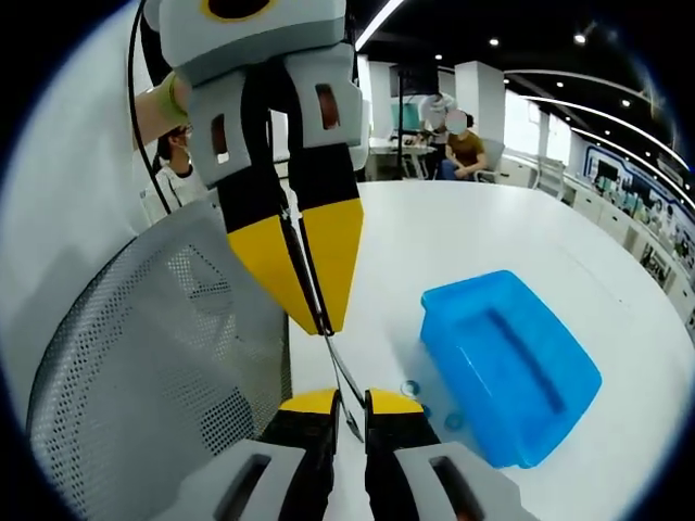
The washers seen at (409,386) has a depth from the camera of 18cm.
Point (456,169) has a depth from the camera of 174cm.
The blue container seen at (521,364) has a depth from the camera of 17cm.
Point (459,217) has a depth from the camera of 45cm.
